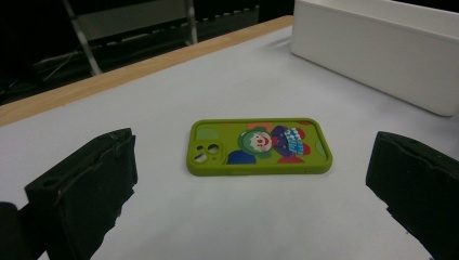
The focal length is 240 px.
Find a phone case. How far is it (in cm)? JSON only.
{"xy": [269, 145], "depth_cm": 25.2}
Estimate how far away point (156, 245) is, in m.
0.188
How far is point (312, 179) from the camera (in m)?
0.234
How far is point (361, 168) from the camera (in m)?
0.243
